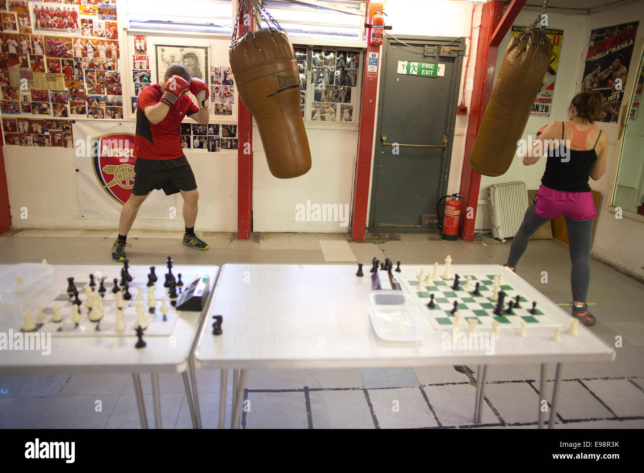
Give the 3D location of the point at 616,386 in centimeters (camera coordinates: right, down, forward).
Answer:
(174, 89, 261)

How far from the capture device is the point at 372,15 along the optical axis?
178 inches

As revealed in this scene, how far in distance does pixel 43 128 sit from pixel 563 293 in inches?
215

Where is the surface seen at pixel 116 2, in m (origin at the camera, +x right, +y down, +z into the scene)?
(-2.09, -2.38, 4.50)

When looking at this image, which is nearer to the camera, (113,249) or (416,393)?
(416,393)

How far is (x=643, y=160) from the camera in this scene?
4.30m

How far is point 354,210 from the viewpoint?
16.9 feet

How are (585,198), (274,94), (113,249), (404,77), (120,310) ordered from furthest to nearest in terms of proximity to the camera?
(404,77), (113,249), (585,198), (274,94), (120,310)

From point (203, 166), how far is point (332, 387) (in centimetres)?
329

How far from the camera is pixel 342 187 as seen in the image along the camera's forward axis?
5.33 metres

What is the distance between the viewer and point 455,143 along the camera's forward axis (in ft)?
17.5

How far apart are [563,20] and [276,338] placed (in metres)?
5.34

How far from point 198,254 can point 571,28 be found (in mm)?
4898

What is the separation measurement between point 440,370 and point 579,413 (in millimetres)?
756

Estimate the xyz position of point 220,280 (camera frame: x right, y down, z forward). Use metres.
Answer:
(-0.49, 0.21, 2.12)

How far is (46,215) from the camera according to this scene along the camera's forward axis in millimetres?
5020

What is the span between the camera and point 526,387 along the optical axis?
2586 millimetres

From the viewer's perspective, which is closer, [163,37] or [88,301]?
[88,301]

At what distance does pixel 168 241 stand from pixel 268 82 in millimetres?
2960

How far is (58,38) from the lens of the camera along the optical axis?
455 centimetres

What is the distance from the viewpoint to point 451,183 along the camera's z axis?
549cm

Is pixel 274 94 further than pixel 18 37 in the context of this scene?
No

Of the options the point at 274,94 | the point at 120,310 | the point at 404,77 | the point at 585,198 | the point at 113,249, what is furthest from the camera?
the point at 404,77
